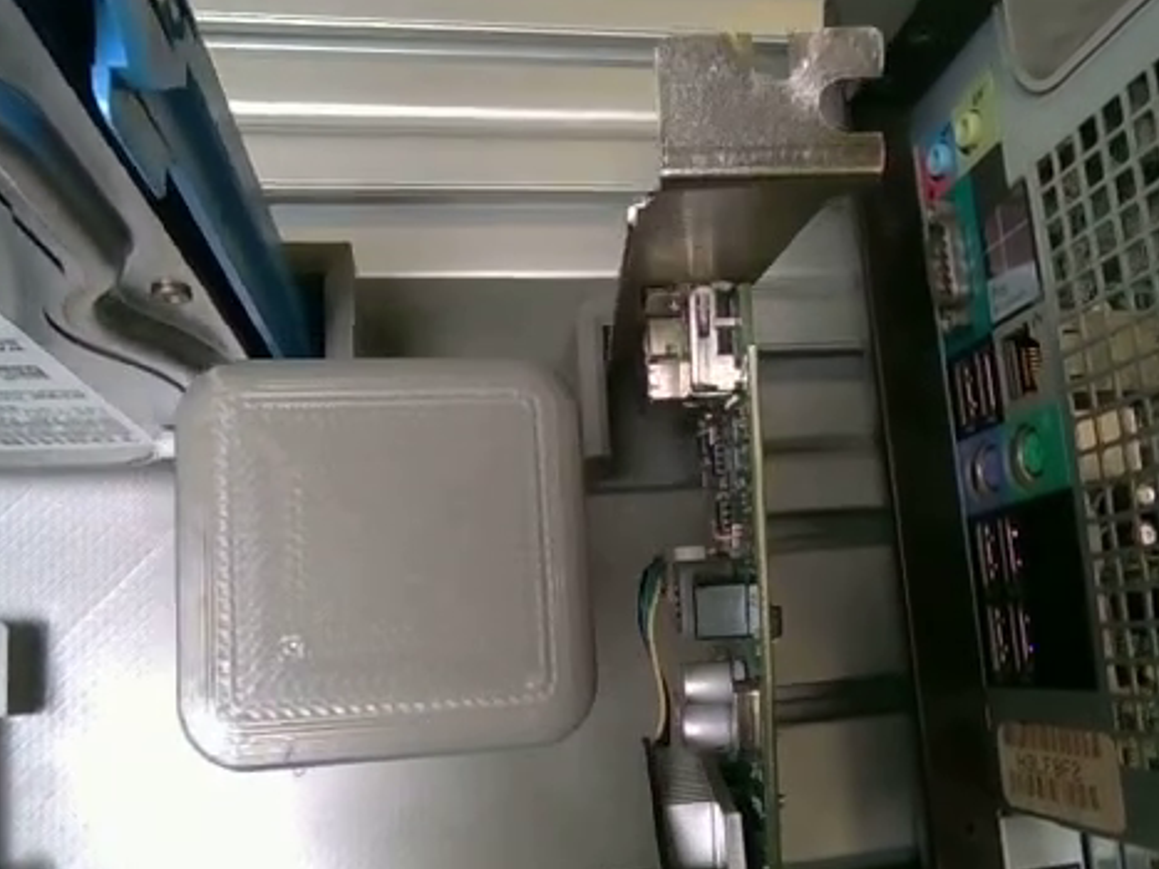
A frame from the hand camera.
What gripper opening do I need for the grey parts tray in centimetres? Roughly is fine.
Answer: 3 cm
